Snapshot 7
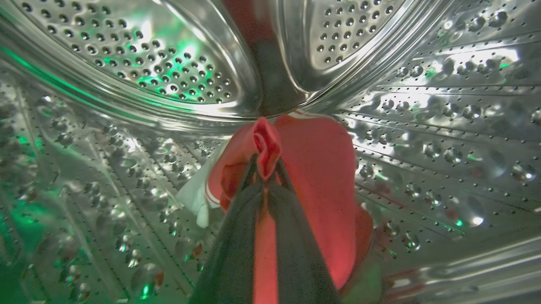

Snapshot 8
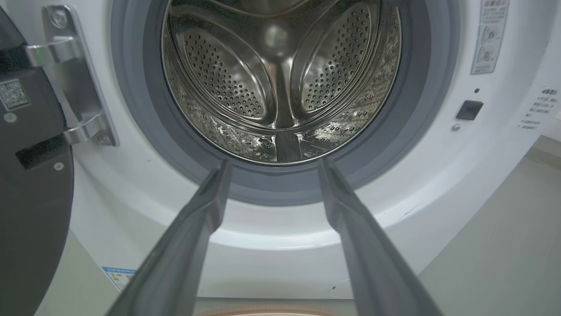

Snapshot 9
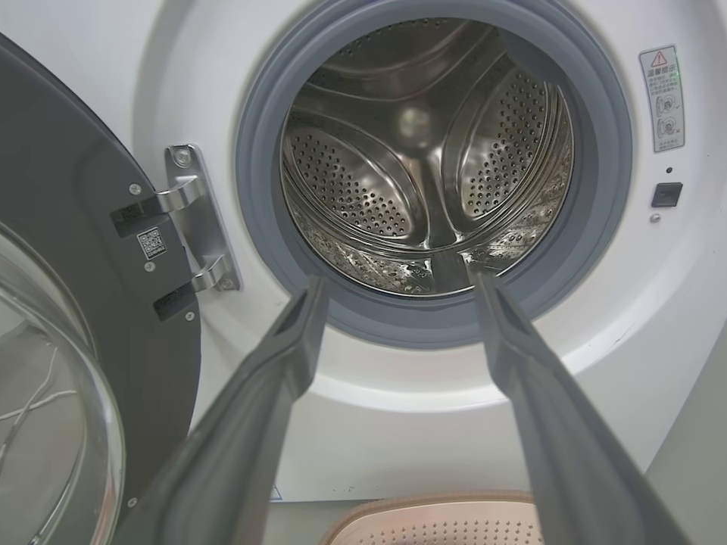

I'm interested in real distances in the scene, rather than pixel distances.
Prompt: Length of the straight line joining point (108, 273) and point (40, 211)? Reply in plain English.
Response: approx 5.6 cm

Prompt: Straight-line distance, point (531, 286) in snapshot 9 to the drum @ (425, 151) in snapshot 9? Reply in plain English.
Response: Close to 39.4 cm.

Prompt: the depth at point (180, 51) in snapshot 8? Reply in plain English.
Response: Point (180, 51) in snapshot 8 sits about 56.2 cm away.

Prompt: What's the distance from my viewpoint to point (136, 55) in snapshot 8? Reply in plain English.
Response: The depth is 20.2 cm.

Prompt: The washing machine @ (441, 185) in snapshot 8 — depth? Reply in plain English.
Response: Estimated at 29.6 cm.

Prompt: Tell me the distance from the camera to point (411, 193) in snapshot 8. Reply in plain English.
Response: Approximately 31.7 cm.

